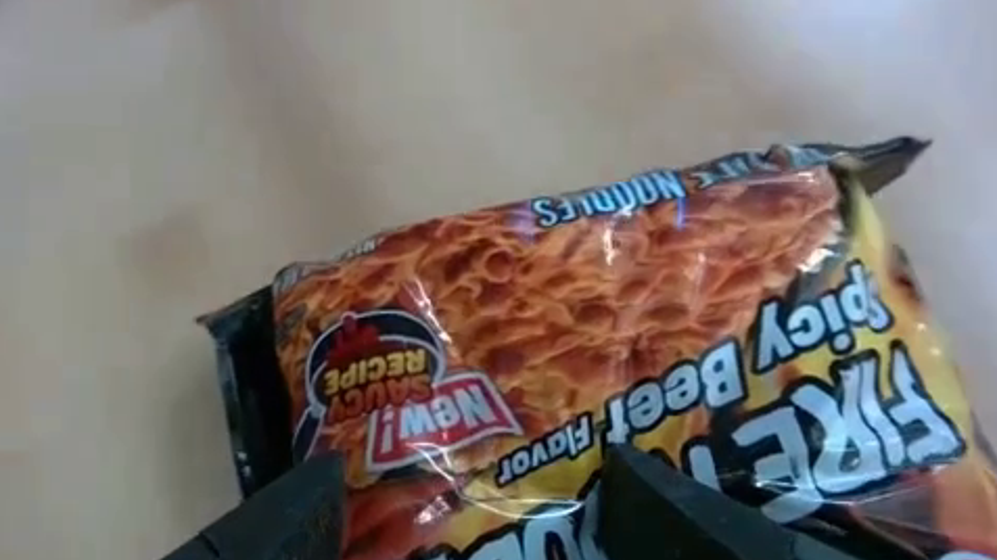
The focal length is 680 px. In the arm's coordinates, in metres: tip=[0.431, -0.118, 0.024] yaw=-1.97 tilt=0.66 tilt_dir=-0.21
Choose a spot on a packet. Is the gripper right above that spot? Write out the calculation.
Packet: pixel (640, 395)
Where the gripper would land: (490, 490)
Gap right in the picture ≈ 0.024 m
Gap up in the picture ≈ 0.012 m
Picture right, in the arm's axes = (cos(yaw), sin(yaw)) = (cos(-1.97), sin(-1.97)) = (-0.389, -0.921)
Picture up, in the arm's axes = (-sin(yaw), cos(yaw)) = (0.921, -0.389)
Move = gap right · picture right + gap up · picture up = 0.024 · (-0.389, -0.921) + 0.012 · (0.921, -0.389) = (0.002, -0.027) m
Target = tip + move = (0.431, -0.118) + (0.002, -0.027) = (0.433, -0.145) m
Length of the move = √(0.002² + (-0.027)²) = 0.027 m
Lined up (within 0.02 m)? 0.027 ≥ 0.02, so no
